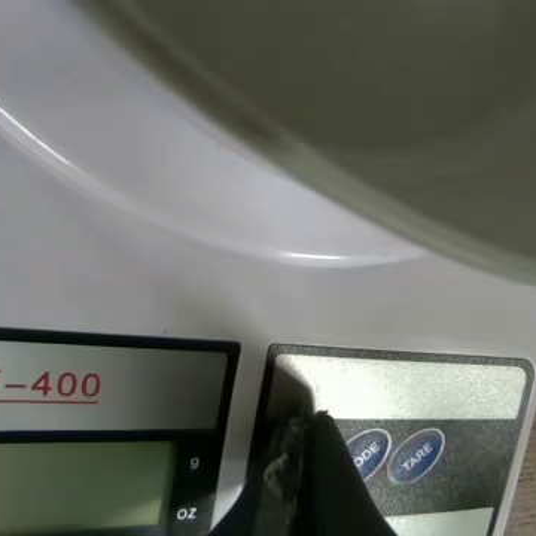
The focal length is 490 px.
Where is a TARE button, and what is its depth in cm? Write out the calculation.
Position in the image: (417, 450)
Edges: (391, 481), (441, 431)
Span in pixels = √((441 − 391)² + (481 − 431)²) = 71 px
True span ≈ 1.6 cm
Distance from the camera = focal length × true span ÷ span in pixels = 490 × 1.6 ÷ 71 = 11.0 cm
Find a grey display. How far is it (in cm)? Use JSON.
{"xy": [3, 489], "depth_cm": 8.0}
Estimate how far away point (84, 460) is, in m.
0.084
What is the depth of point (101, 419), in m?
0.084
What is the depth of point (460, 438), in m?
0.113
